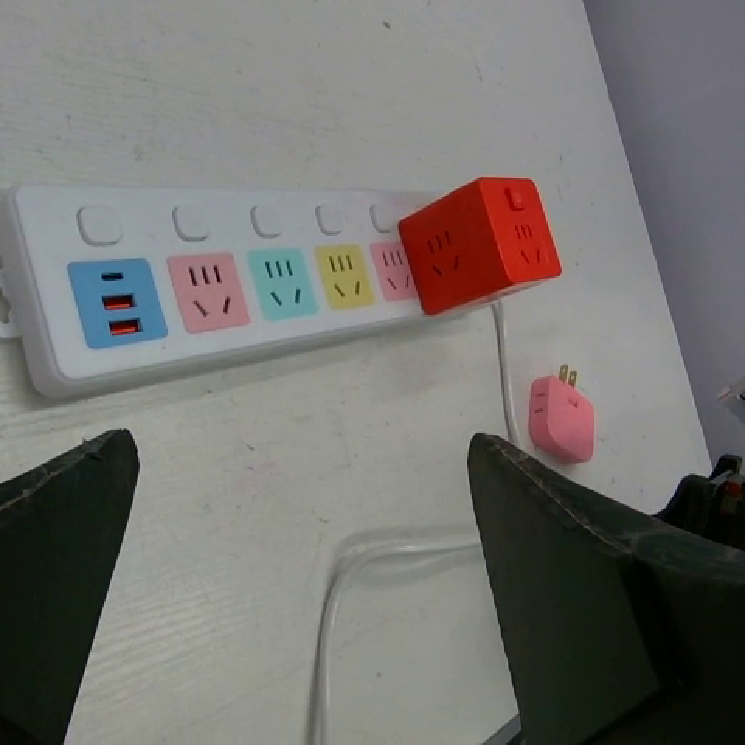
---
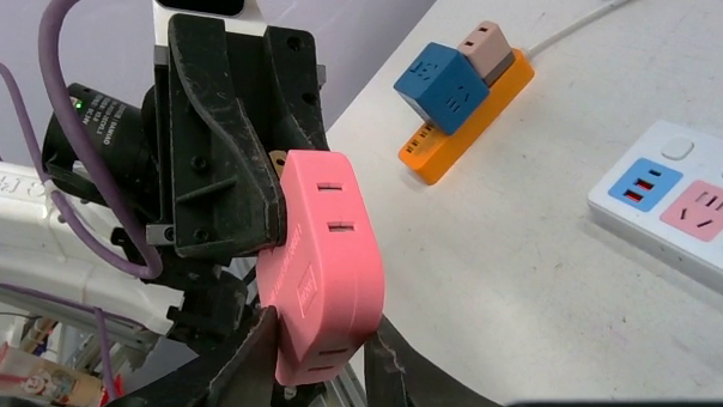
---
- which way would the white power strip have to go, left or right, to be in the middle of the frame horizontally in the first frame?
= right
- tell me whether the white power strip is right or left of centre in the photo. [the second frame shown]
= right
